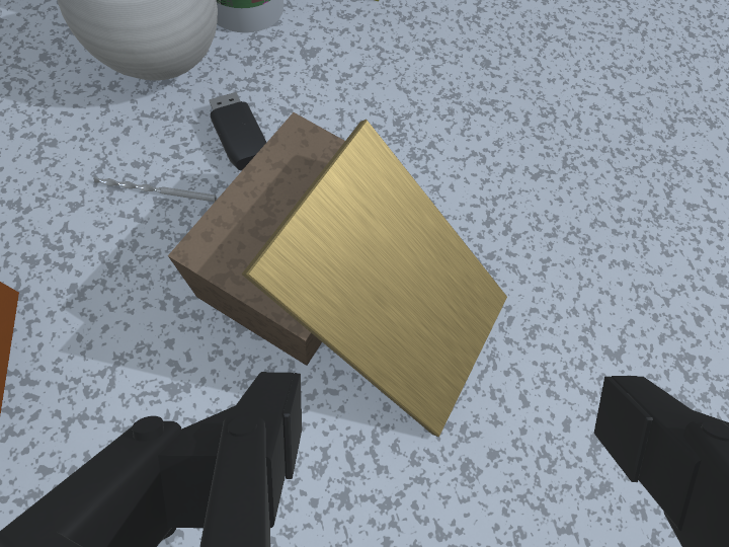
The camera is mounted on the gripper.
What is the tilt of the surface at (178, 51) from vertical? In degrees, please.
2
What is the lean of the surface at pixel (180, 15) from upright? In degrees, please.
20
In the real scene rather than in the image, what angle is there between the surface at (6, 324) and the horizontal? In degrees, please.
90
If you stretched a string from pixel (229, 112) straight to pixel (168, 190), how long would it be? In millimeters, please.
48
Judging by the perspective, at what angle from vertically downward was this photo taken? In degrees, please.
23
